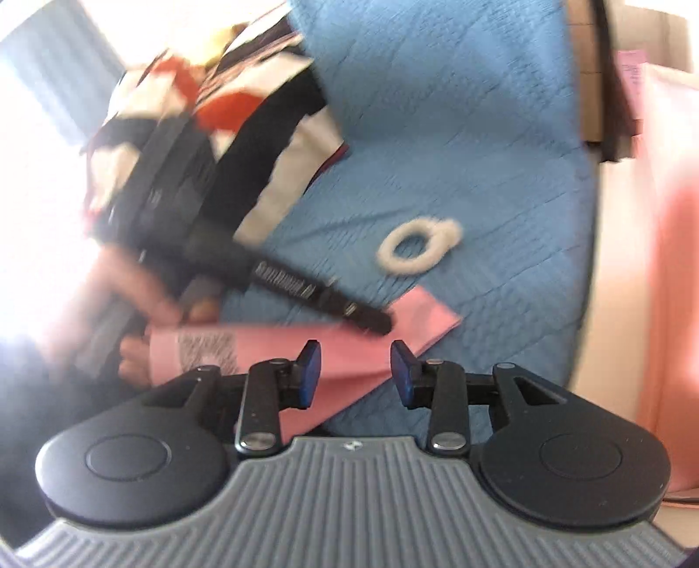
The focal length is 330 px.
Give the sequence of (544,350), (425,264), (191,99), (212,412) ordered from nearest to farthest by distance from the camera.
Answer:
(212,412) → (544,350) → (425,264) → (191,99)

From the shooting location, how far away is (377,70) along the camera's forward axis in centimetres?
35.9

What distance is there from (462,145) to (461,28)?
0.526 ft

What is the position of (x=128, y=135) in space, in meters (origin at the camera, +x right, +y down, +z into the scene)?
(-0.346, -0.225, 0.373)

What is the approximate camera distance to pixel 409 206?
0.333 meters

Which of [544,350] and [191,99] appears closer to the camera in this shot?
[544,350]

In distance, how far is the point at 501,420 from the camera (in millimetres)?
67

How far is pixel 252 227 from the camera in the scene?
413 millimetres

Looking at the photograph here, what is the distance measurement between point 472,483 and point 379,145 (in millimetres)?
469

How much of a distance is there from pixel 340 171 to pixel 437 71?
19.5cm

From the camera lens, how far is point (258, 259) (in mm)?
171

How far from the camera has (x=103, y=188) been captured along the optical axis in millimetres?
347

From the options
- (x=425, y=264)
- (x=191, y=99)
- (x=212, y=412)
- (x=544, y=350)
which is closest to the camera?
(x=212, y=412)

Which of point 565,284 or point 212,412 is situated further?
point 565,284

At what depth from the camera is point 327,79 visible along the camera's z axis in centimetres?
40.1

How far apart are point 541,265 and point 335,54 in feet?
1.228

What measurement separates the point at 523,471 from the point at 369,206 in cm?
33.9

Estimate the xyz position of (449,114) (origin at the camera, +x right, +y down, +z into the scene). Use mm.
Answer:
(127, -216, 365)

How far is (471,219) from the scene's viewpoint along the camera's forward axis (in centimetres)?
28.4

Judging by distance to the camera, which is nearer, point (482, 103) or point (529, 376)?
point (529, 376)

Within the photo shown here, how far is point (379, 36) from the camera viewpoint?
0.318m

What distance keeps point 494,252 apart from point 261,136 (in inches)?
12.90

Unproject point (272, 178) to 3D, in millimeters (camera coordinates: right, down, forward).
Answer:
(-109, -142, 420)
